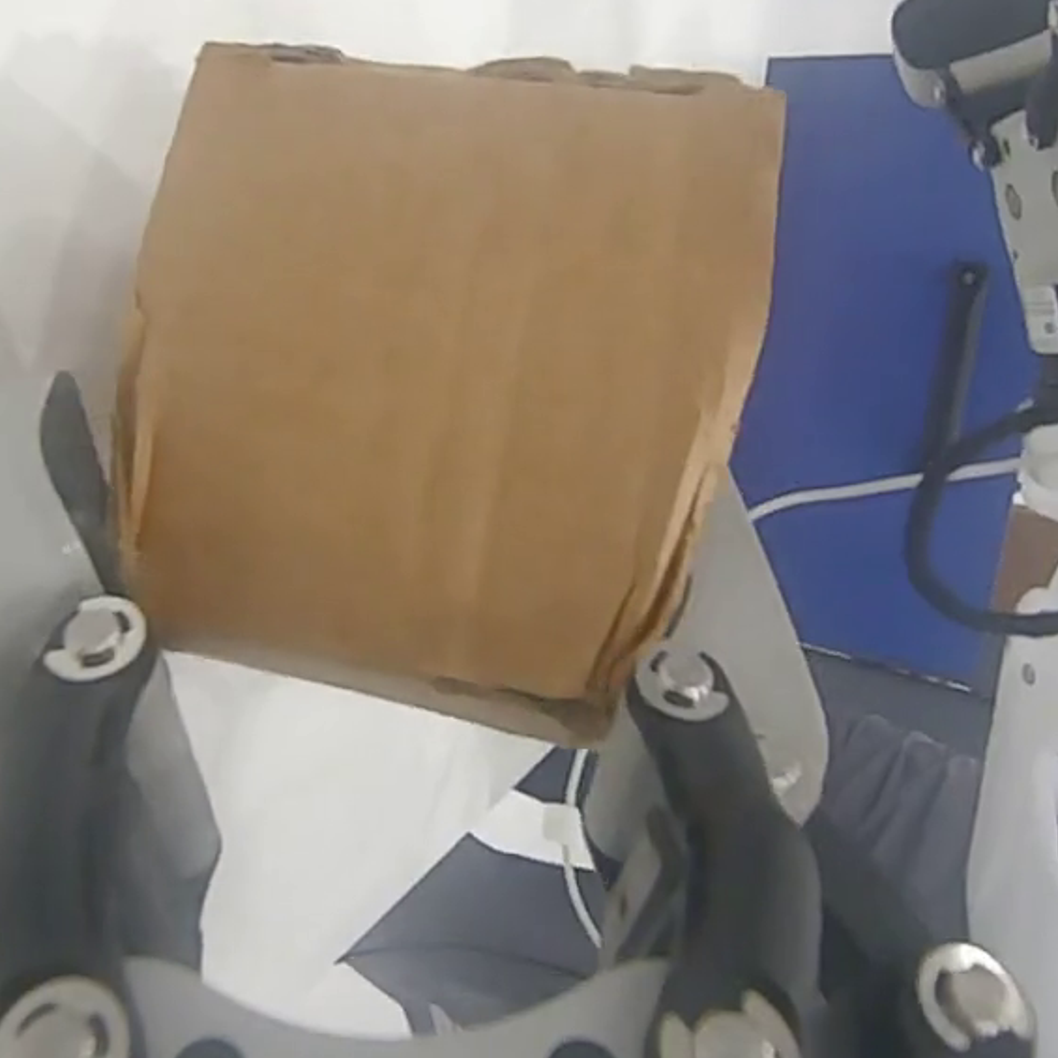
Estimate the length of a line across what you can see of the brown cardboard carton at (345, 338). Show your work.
Physical size ≈ 7.9 cm
Opposite edges: (134, 289), (735, 431)
Size in the image = √((735 − 134)² + (431 − 289)²) = 618 px
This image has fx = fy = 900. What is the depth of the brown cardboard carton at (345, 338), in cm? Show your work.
Depth = focal length × physical size / size in the image = 900 × 7.9 / 618 = 11.5 cm
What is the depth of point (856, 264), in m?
0.576
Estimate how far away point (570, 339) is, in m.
0.111
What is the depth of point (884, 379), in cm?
58.0
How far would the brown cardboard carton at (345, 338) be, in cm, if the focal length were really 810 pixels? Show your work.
Depth = focal length × physical size / size in the image = 810 × 7.9 / 618 = 10.4 cm
